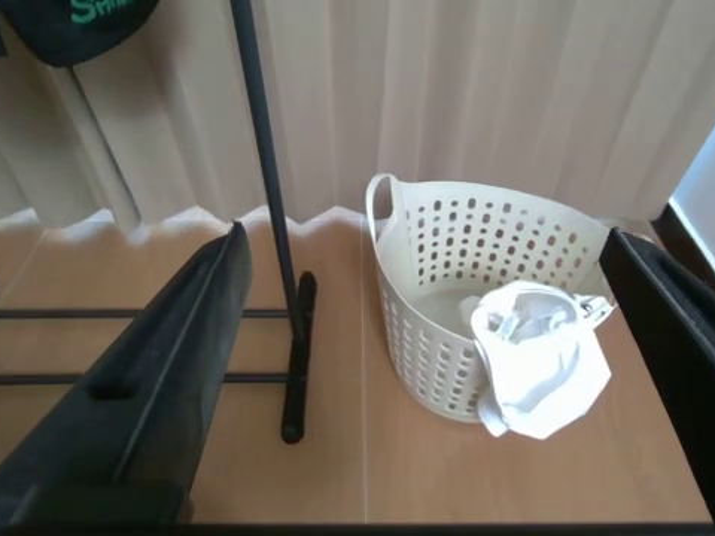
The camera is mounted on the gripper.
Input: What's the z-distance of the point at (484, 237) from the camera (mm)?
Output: Approximately 1008mm.
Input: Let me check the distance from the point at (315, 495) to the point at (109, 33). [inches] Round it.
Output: Approximately 31in.
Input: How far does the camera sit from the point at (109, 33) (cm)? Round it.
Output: Approximately 69cm.
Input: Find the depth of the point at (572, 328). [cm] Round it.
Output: Approximately 63cm.
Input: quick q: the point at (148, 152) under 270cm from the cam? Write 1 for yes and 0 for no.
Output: 1
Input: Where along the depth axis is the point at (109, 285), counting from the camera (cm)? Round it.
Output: Approximately 118cm.
